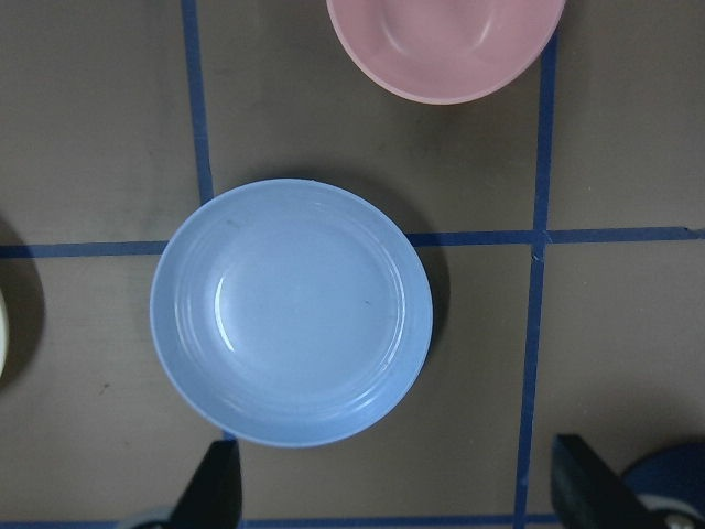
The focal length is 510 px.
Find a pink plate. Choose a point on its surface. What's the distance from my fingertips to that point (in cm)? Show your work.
Where the fingertips would meet: at (393, 452), depth ≈ 16.0 cm
Pink plate: at (438, 52), depth ≈ 33.5 cm
Ahead = object depth - fingertip depth = 33.5 - 16.0 = 17.5 cm
Right of the fingertips ≈ 4.2 cm
Down from the fingertips ≈ -19.7 cm
Distance = sqrt(ahead^2 + right^2 + down^2) = sqrt(17.5^2 + 4.2^2 + (-19.7)^2) = 26.7 cm
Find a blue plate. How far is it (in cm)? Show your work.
Location: (292, 313)
Opposite edges: (151, 312), (431, 312)
Apparent size = 431 - 151 = 280 px
True size ≈ 20.1 cm
Distance = focal length * true size / apparent size = 510 * 20.1 / 280 = 36.6 cm
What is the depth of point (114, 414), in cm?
40.9
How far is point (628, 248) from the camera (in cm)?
37.4
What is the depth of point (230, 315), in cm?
38.4
